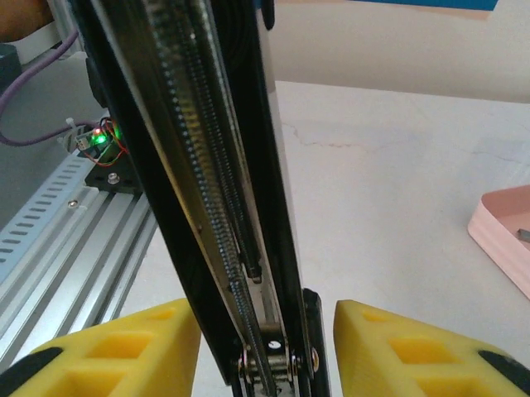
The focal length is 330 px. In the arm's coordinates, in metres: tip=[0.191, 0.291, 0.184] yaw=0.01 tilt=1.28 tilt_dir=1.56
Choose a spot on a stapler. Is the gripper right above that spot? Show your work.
Stapler: pixel (208, 165)
Going straight down, the gripper lands at: (268, 314)
Gap right in the image ≈ -0.014 m
Gap up in the image ≈ -0.003 m
Image right, in the arm's axes = (cos(yaw), sin(yaw)) = (cos(0.01), sin(0.01)) = (1.000, 0.010)
Image up, in the arm's axes = (-sin(yaw), cos(yaw)) = (-0.010, 1.000)
Move = gap right · image right + gap up · image up = -0.014 · (1.000, 0.010) + (-0.003) · (-0.010, 1.000) = (-0.014, -0.003) m
Goal = tip + move = (0.191, 0.291) + (-0.014, -0.003) = (0.177, 0.288) m
Distance to move = √((-0.014)² + (-0.003)²) = 0.014 m
Lined up (within 0.02 m)? 0.014 < 0.02, so yes
